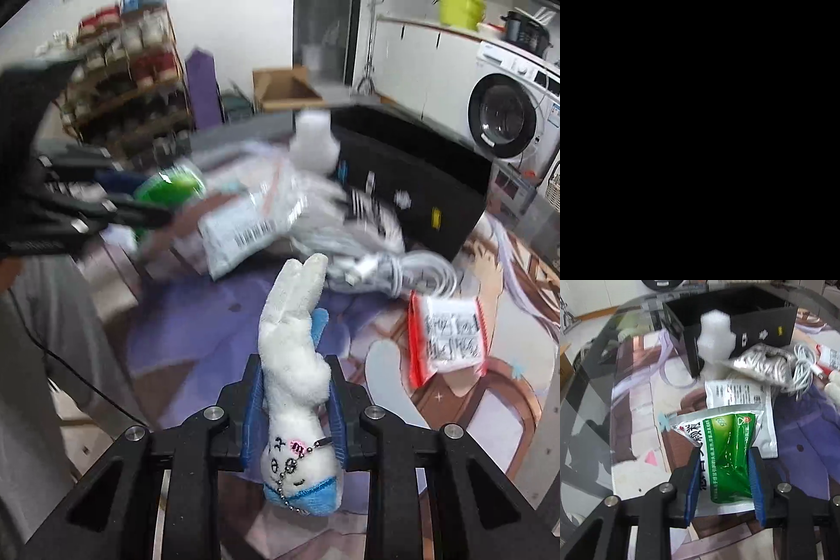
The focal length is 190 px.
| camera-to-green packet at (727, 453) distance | 11.5 centimetres |
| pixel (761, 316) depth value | 20.0 centimetres |
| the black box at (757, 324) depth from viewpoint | 20.9 centimetres |
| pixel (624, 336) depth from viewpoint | 34.9 centimetres |
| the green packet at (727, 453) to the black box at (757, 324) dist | 18.1 centimetres |
